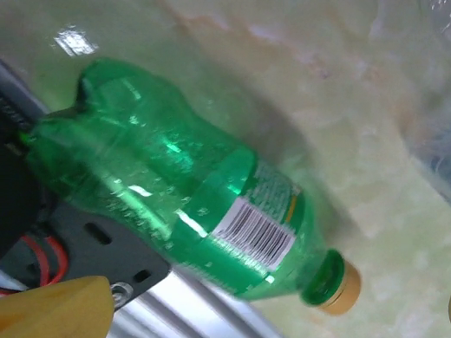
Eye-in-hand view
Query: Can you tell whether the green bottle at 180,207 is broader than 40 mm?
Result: Yes
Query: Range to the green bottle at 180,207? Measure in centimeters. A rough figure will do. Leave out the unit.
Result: 13
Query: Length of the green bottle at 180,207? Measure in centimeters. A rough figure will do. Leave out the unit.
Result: 14
